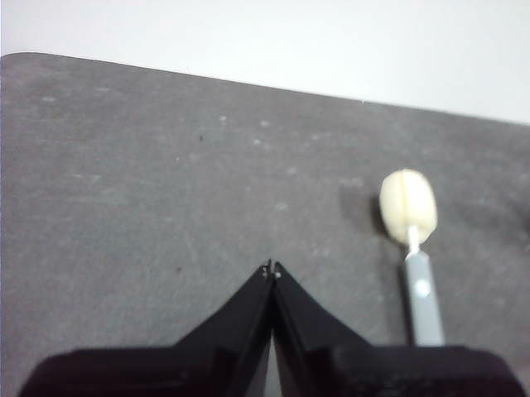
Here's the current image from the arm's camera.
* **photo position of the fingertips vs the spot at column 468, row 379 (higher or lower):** higher
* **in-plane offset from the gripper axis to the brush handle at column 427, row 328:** right 11 centimetres and down 11 centimetres
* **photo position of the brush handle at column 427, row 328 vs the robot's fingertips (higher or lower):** lower
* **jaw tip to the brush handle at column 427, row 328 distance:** 20 centimetres
